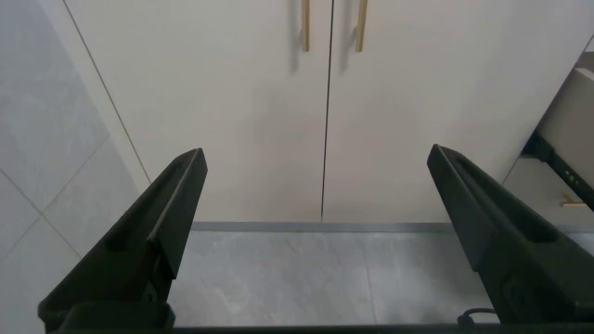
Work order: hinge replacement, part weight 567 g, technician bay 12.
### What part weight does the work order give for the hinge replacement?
The work order gives a part weight of 567 g.

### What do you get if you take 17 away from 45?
It's 28.

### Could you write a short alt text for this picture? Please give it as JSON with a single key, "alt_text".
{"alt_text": "View past two black gripper fingers toward pale cupboard fronts above a grey tiled floor."}

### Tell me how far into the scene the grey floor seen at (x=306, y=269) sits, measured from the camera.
The camera is 83.7 cm from the grey floor seen at (x=306, y=269).

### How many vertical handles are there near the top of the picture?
There are two vertical handles near the top.

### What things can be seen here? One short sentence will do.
I can see pale cabinet doors, gold-toned handles, a grey tiled surface and black gripper fingers.

